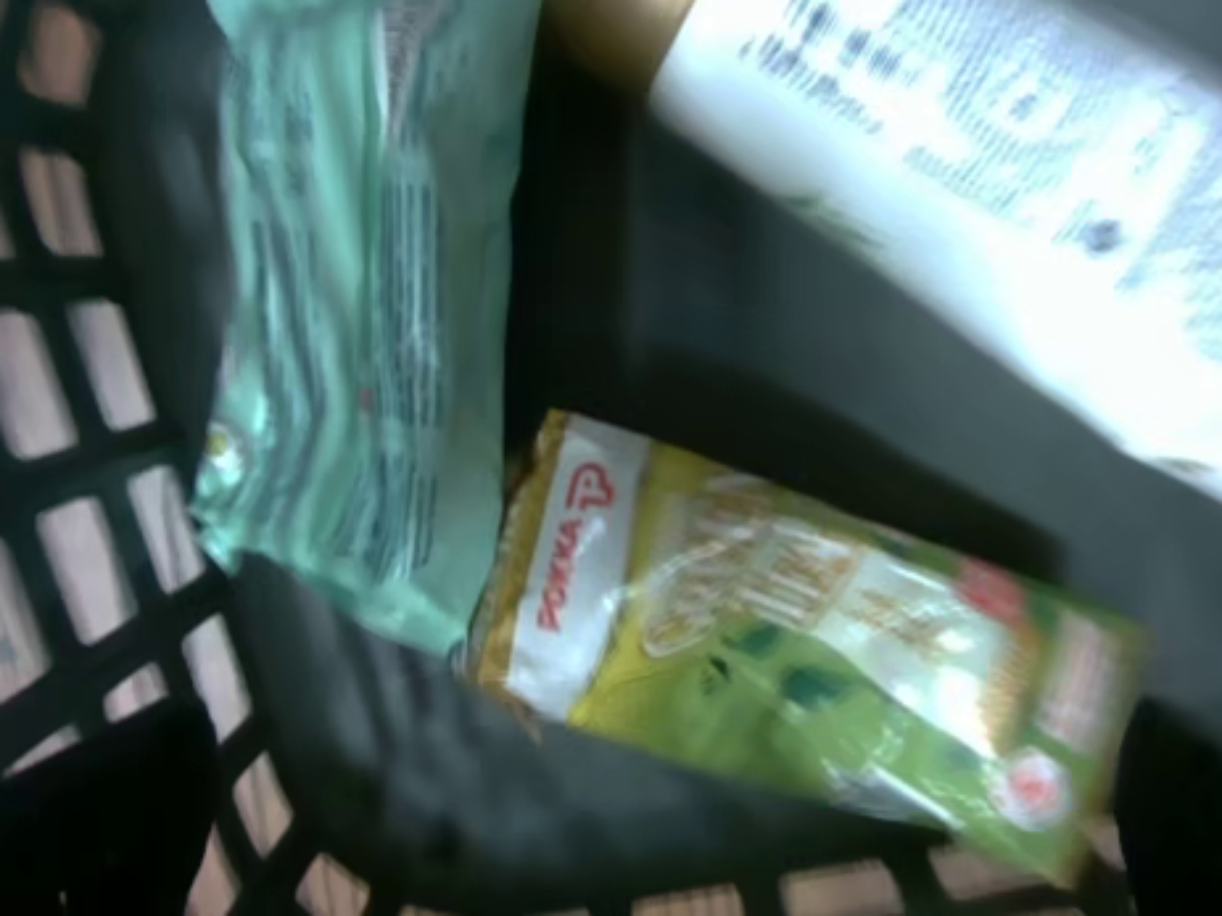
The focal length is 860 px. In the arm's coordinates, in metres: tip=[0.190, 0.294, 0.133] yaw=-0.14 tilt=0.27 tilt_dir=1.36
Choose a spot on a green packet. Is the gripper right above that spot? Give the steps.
Green packet: pixel (716, 621)
Going straight down, the gripper lands at: (641, 560)
Error right in the picture ≈ 0.015 m
Error up in the picture ≈ -0.012 m
Picture right, in the arm's axes = (cos(yaw), sin(yaw)) = (cos(-0.14), sin(-0.14)) = (0.990, -0.140)
Picture up, in the arm's axes = (-sin(yaw), cos(yaw)) = (0.140, 0.990)
Move = error right × picture right + error up × picture up = 0.015 × (0.990, -0.140) + (-0.012) × (0.140, 0.990) = (0.013, -0.014) m
Target = tip + move = (0.190, 0.294) + (0.013, -0.014) = (0.203, 0.280) m
Length of the move = √(0.013² + (-0.014)²) = 0.019 m
Lined up (within 0.02 m)? 0.019 < 0.02, so yes
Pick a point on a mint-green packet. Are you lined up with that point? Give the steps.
Mint-green packet: pixel (376, 48)
Going straight down, the gripper lands at: (641, 560)
Error right in the picture ≈ -0.046 m
Error up in the picture ≈ 0.090 m
Picture right, in the arm's axes = (cos(yaw), sin(yaw)) = (cos(-0.14), sin(-0.14)) = (0.990, -0.140)
Picture up, in the arm's axes = (-sin(yaw), cos(yaw)) = (0.140, 0.990)
Move = error right × picture right + error up × picture up = -0.046 × (0.990, -0.140) + 0.090 × (0.140, 0.990) = (-0.033, 0.096) m
Target = tip + move = (0.190, 0.294) + (-0.033, 0.096) = (0.157, 0.390) m
Length of the move = √((-0.033)² + 0.096²) = 0.102 m
Lined up (within 0.02 m)? 0.102 ≥ 0.02, so no
